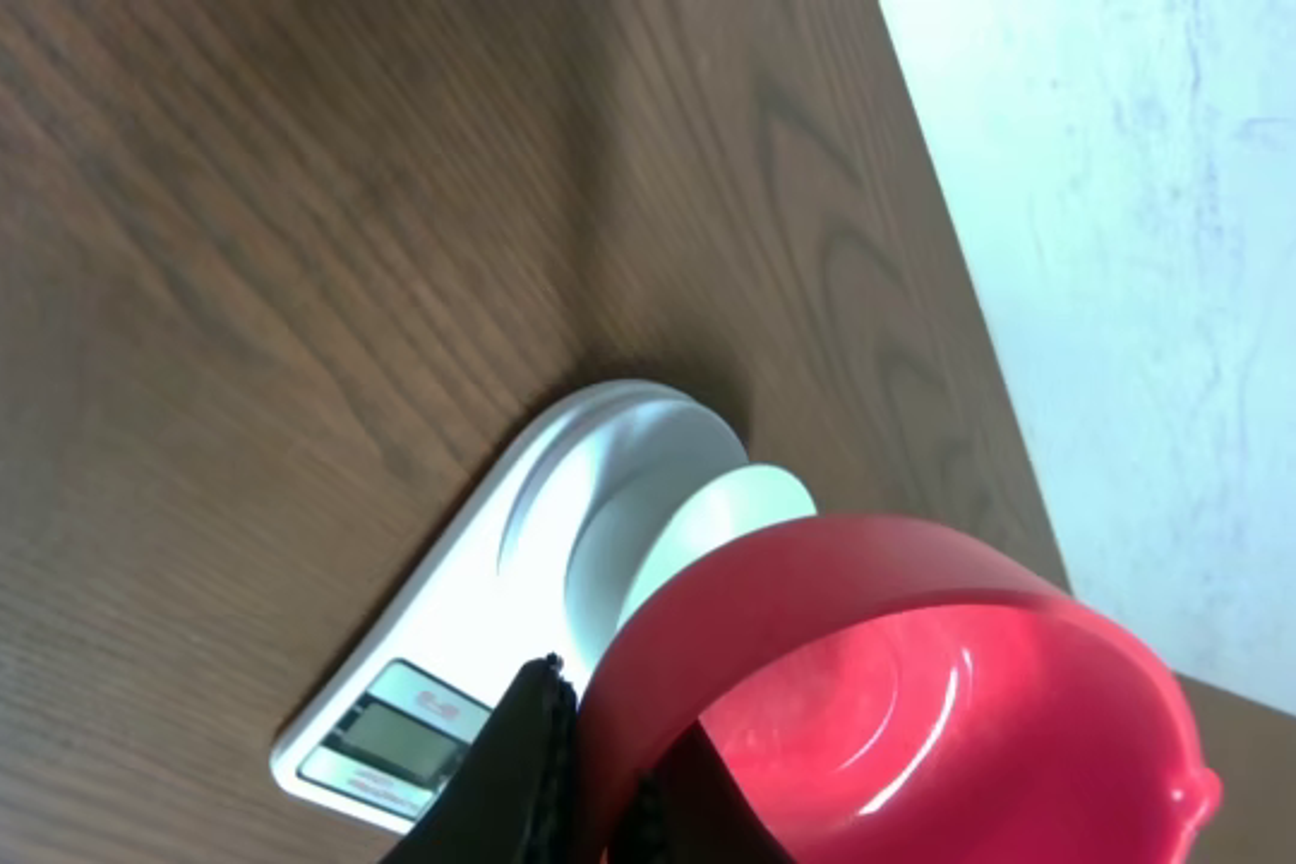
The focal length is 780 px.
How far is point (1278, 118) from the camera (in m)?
0.347
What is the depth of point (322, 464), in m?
0.273
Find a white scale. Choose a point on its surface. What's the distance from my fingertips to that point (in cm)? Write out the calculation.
Where the fingertips would meet: pixel (593, 709), depth ≈ 9.5 cm
White scale: pixel (625, 488), depth ≈ 30.9 cm
Ahead = object depth - fingertip depth = 30.9 - 9.5 = 21.4 cm
Right of the fingertips ≈ 1.0 cm
Down from the fingertips ≈ -1.2 cm
Straight-line distance = √(ahead² + right² + down²) = √(21.4² + 1.0² + (-1.2)²) = 21.5 cm
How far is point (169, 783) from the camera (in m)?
0.265
